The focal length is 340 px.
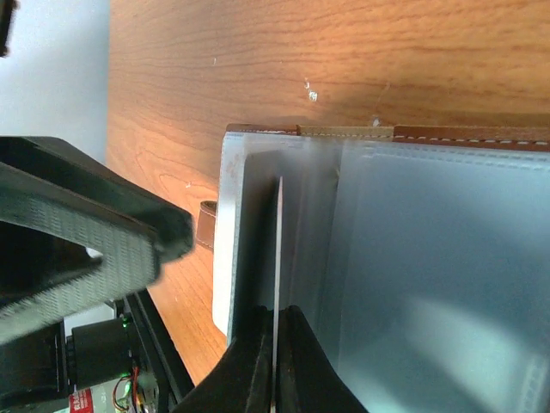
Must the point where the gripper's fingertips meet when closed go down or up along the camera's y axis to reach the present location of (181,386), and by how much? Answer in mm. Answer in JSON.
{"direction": "down", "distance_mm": 116}

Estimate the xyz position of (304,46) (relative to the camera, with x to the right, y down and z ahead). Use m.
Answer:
(0.011, -0.059, 0.126)

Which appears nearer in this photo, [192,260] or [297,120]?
[297,120]

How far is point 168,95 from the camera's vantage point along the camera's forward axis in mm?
261

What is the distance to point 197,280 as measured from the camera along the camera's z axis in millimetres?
224

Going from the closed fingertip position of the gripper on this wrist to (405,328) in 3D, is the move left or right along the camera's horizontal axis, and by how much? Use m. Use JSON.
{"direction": "right", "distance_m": 0.034}

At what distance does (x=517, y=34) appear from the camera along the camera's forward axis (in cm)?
7.0

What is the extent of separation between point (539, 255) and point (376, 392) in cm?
6.1

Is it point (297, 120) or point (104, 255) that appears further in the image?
point (297, 120)

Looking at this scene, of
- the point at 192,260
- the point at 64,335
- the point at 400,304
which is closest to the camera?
the point at 400,304

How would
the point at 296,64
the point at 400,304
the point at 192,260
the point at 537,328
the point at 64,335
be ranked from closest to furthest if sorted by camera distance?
the point at 537,328, the point at 400,304, the point at 296,64, the point at 192,260, the point at 64,335

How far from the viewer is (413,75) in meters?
0.089

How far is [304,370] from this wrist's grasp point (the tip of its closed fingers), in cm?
3.8

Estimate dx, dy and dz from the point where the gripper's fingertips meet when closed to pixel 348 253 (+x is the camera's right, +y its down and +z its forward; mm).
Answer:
(21, -18, 9)

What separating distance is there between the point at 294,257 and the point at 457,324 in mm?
49

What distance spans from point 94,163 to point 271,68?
82 mm

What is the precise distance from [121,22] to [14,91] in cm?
22.5

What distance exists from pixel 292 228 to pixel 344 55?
5.9 cm

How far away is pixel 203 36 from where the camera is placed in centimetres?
20.2

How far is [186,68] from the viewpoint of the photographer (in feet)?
0.741

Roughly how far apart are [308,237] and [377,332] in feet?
0.115

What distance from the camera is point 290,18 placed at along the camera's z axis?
13.2cm

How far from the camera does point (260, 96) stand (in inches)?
5.97

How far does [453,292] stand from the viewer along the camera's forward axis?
0.259 ft

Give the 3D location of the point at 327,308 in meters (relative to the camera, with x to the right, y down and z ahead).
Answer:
(0.018, 0.035, 0.112)

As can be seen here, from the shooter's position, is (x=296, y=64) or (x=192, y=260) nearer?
(x=296, y=64)

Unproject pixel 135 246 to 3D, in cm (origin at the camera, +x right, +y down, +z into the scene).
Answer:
(-3.8, 1.1, 9.1)
